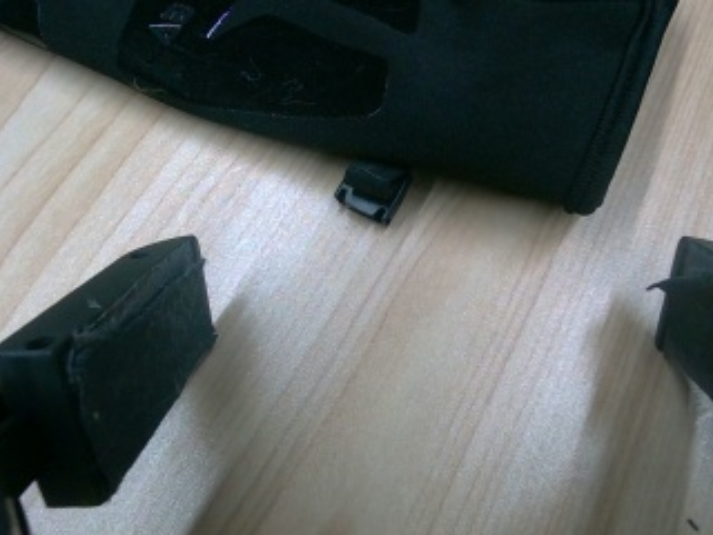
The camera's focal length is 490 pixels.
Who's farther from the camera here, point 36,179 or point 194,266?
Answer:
point 36,179
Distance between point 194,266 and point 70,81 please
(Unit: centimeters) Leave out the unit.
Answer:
7.9
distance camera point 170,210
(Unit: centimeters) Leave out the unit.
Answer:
11.2
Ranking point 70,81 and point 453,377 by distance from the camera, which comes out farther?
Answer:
point 70,81
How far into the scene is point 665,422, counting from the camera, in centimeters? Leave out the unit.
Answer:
8.8
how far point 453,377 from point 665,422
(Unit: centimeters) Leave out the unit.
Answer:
4.2
